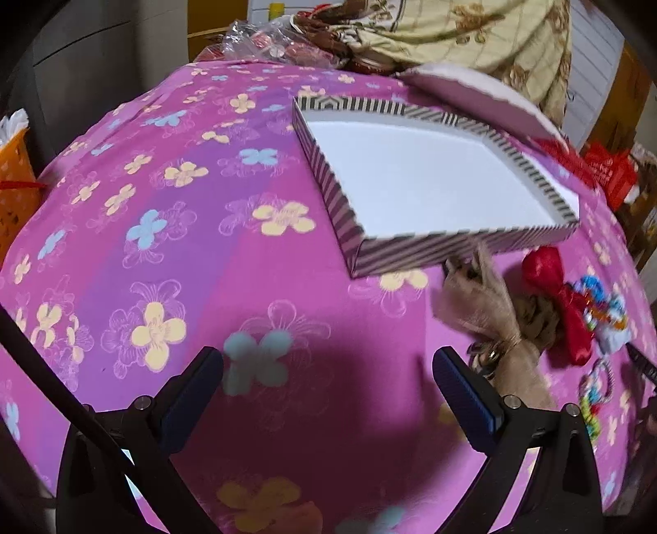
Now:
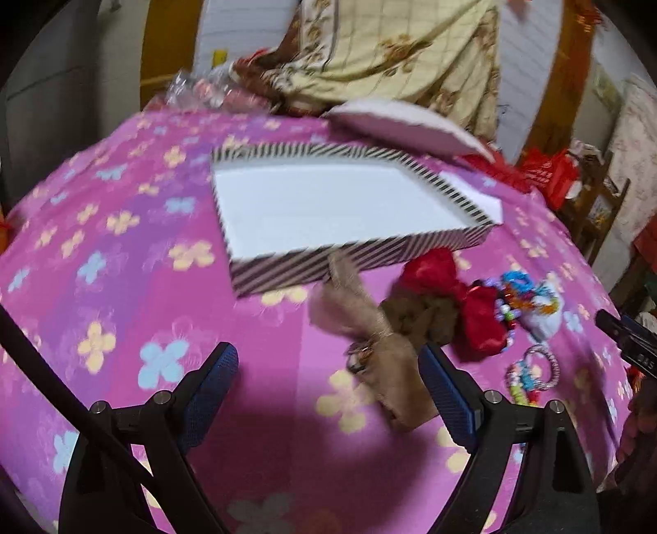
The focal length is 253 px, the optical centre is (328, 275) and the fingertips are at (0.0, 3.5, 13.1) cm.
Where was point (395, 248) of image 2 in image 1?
[510, 239]
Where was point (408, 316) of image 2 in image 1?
[524, 318]
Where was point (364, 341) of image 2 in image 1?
[489, 343]
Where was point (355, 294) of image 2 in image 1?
[495, 293]
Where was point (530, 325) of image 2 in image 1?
[601, 337]
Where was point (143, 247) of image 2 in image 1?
[215, 205]
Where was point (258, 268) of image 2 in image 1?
[392, 248]
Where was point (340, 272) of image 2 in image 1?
[483, 268]
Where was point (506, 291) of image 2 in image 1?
[587, 299]
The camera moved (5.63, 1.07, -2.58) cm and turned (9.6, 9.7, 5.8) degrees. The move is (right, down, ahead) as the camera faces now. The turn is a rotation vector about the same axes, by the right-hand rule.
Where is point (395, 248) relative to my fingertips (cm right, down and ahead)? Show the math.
In image 1: (510, 239)
Lens distortion: too large to triangulate
Depth by eye ≈ 21.4 cm
Right of the camera ≈ 5.8 cm
Down from the camera ≈ -2.4 cm
Offset = (right, down, depth) - fingertips = (5.8, -2.4, 21.4) - (0.0, 3.5, 13.1) = (5.8, -5.9, 8.3) cm
Would the fingertips close on that exact spot? no
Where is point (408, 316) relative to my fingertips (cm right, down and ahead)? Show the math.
In image 1: (524, 318)
Lens distortion: too large to triangulate
Depth by eye ≈ 17.3 cm
Right of the camera ≈ 5.7 cm
Down from the camera ≈ 2.9 cm
Offset = (right, down, depth) - fingertips = (5.7, 2.9, 17.3) - (0.0, 3.5, 13.1) = (5.7, -0.6, 4.2) cm
Would the fingertips close on that exact spot? no
